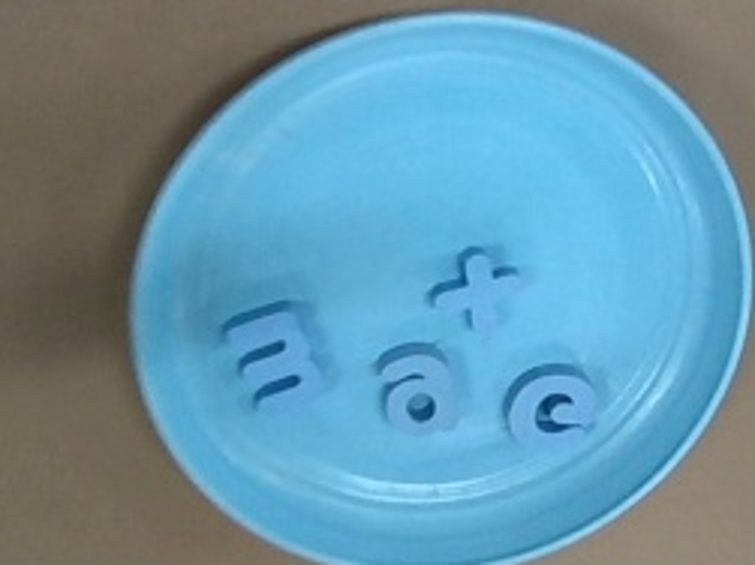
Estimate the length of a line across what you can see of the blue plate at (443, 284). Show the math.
Physical size: about 19.5 cm
Edge pixels: (133, 294), (750, 294)
Apparent size = 750 - 133 = 617 px
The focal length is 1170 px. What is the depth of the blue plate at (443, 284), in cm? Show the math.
Depth = focal length * physical size / apparent size = 1170 * 19.5 / 617 = 37.0 cm
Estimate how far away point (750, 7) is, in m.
0.372
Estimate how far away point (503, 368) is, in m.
0.399
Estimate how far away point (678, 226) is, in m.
0.384
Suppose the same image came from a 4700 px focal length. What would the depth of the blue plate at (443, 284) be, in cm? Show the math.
Depth = focal length * physical size / apparent size = 4700 * 19.5 / 617 = 148.5 cm
